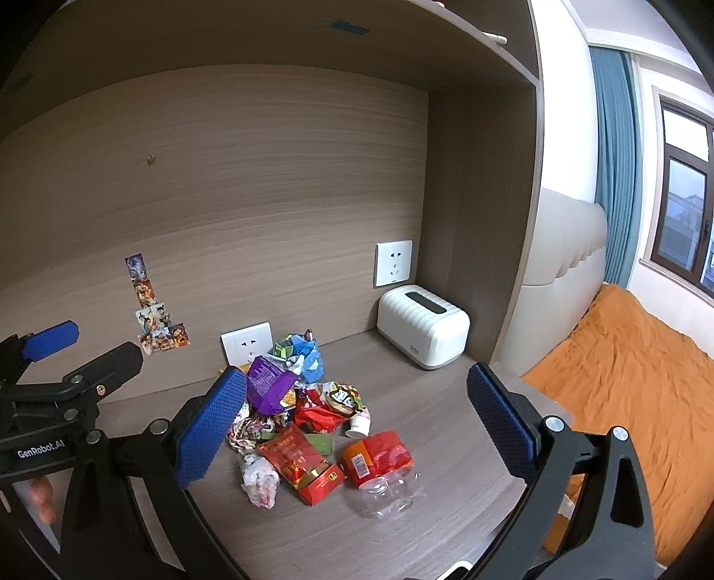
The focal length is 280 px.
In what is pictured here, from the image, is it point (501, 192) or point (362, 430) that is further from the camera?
point (501, 192)

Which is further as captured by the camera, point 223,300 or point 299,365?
point 223,300

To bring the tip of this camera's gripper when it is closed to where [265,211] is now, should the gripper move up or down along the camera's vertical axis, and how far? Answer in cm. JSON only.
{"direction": "up", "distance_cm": 15.1}

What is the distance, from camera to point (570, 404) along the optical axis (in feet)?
2.141

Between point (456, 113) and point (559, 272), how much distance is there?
0.710 m

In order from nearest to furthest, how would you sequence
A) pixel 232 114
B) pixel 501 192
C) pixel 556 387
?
pixel 232 114 < pixel 501 192 < pixel 556 387

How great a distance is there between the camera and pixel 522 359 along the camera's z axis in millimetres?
717

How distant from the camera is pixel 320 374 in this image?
413 millimetres

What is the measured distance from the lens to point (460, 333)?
18.65 inches

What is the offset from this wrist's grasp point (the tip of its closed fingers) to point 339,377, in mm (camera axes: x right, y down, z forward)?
(-28, 112, 327)

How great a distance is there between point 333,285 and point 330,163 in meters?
0.212

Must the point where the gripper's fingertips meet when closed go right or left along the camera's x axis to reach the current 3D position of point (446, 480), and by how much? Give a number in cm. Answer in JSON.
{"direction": "right", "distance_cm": 11.7}

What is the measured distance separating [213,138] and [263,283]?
23.0cm

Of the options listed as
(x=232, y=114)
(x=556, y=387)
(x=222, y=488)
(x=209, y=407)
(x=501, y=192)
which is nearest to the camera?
(x=209, y=407)

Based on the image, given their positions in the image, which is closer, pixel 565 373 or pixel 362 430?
pixel 362 430

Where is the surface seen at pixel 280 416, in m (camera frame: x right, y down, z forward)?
(-0.089, 0.150, 0.295)

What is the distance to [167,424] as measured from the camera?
0.062 meters

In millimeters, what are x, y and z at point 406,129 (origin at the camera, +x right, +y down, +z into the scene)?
(94, -297, 431)

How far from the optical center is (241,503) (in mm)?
233

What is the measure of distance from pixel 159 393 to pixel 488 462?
535 millimetres

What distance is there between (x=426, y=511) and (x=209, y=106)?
566 millimetres

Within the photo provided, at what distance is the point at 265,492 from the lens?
218 mm

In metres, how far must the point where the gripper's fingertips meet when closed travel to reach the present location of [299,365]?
0.205

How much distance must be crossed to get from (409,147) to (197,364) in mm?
539

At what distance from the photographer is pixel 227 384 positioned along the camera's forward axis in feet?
0.289

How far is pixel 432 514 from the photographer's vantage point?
23.5cm

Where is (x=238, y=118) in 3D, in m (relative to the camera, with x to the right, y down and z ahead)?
(-0.152, -0.227, 0.281)
